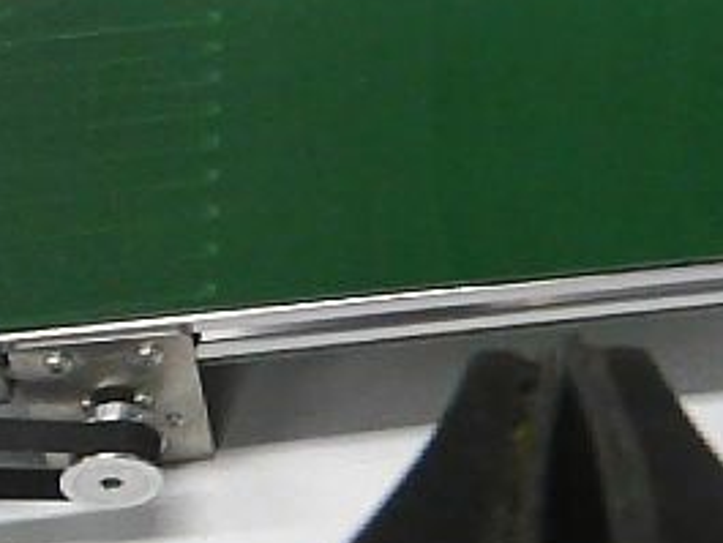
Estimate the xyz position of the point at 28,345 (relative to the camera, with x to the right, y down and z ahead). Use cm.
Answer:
(-9.0, 1.9, 39.0)

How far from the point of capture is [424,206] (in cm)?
40.9

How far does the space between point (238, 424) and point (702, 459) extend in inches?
14.23

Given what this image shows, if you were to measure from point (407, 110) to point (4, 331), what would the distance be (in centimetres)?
13.7

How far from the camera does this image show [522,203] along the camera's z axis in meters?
0.407

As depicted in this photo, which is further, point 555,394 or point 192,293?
point 192,293

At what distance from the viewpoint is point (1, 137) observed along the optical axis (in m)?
0.440

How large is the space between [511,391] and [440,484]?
0.055 ft

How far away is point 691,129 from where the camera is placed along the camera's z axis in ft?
1.379

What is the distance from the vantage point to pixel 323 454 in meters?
0.441

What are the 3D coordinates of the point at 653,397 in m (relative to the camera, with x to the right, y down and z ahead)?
(0.023, 0.010, 0.107)

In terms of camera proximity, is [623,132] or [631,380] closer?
[631,380]

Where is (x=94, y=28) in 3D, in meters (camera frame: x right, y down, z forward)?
(-0.090, -0.083, 0.469)

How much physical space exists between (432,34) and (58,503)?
190mm

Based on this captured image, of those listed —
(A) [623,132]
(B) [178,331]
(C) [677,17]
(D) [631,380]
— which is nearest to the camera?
(D) [631,380]

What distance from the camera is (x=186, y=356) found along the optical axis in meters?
0.398

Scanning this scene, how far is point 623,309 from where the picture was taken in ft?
1.314

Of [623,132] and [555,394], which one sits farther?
[623,132]

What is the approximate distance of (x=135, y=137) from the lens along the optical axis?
0.436 metres

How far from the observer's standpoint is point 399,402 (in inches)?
17.75

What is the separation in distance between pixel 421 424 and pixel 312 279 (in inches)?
3.02

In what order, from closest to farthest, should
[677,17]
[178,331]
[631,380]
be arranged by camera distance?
[631,380] < [178,331] < [677,17]
